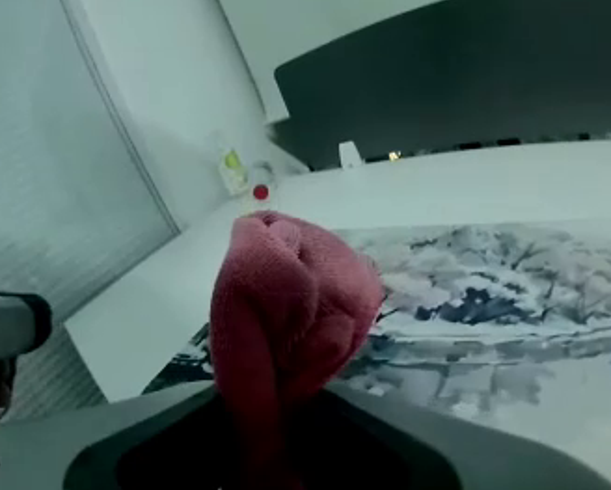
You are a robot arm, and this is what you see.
1. Distance of the bunched dark-red fabric cloth at (289, 299) from the lens, in meters?
0.089 meters
2. Give me the range from the camera to the spot at pixel (231, 190). Use meters.
0.691 meters
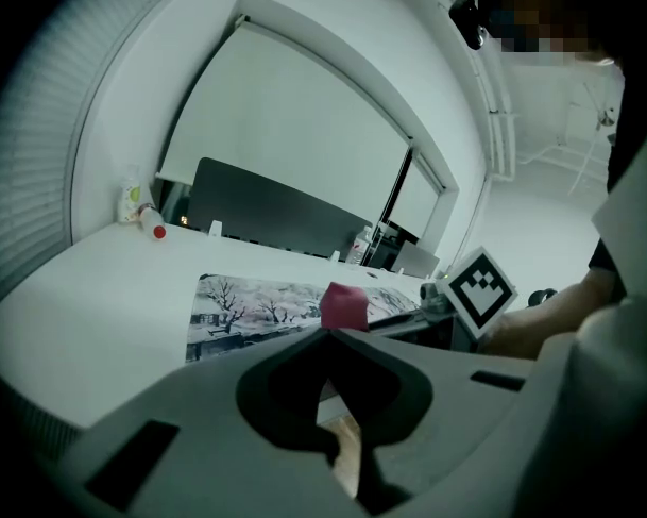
3. Distance of the cloth at (344, 305) from the lens, in meters?
0.192 meters
4. Give me the range from the camera to the spot at pixel (477, 241). Use meters.
1.977 meters
